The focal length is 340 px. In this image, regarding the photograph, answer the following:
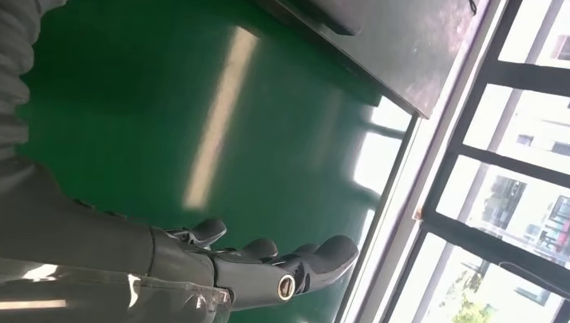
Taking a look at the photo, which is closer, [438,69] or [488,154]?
[438,69]

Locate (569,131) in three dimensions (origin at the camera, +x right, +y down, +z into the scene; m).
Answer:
(1.908, -0.202, 2.415)

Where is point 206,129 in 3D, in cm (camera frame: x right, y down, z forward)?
(-8.1, -3.3, 34.7)

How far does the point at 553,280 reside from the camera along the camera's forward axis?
2.267m

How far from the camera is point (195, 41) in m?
0.306

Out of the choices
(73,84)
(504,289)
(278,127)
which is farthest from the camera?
(504,289)

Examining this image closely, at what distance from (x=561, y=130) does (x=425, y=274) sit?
1381 mm

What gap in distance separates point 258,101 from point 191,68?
0.300 ft

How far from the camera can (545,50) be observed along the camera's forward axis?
253.9cm

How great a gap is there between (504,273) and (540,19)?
183.2cm

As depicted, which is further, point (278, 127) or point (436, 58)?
point (436, 58)

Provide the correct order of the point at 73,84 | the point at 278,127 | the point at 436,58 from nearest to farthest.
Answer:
the point at 73,84 < the point at 278,127 < the point at 436,58

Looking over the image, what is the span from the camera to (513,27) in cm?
265.1

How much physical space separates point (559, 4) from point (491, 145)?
41.85 inches

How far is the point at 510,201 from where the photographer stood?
8.378 feet

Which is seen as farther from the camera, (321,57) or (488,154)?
(488,154)

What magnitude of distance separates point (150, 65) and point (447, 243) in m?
2.841

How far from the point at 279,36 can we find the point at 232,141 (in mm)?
123

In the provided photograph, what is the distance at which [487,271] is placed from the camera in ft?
8.282

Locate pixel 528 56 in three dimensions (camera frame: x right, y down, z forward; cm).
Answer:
(176.9, -76.6, 259.1)

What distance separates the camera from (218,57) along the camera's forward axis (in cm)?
32.8

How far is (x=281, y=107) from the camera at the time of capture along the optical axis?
0.410m

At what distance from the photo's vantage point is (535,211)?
246.9cm
